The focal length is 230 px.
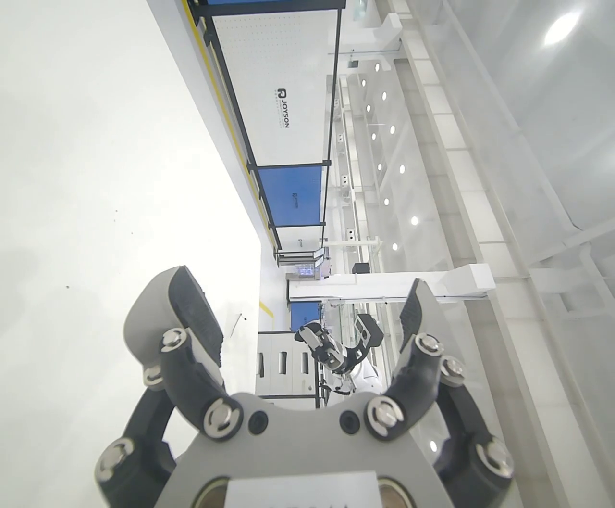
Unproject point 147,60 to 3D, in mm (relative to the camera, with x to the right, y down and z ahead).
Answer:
(-215, -281, 286)

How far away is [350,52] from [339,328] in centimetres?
703.4

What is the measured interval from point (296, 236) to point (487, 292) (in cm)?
344.3

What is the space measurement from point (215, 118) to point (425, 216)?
463.0cm

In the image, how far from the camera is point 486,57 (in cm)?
375.5

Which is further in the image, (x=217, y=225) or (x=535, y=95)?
(x=535, y=95)

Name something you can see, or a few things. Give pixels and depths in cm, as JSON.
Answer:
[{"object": "table", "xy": [96, 144], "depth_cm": 21.5}]

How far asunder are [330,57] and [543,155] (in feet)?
11.410

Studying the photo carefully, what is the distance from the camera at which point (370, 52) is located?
5.350m

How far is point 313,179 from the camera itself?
3.020m

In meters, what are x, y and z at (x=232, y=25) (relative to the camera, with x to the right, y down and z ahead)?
(-0.594, -1.937, 1.688)

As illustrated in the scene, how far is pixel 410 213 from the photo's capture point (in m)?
5.431

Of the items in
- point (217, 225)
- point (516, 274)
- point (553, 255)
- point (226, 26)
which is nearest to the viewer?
point (217, 225)

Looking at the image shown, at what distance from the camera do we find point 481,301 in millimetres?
3997

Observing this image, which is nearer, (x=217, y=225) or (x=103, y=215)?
(x=103, y=215)

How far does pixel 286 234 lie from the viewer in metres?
4.158

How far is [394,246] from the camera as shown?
609.9cm

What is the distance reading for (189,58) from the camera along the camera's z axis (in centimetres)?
158.0
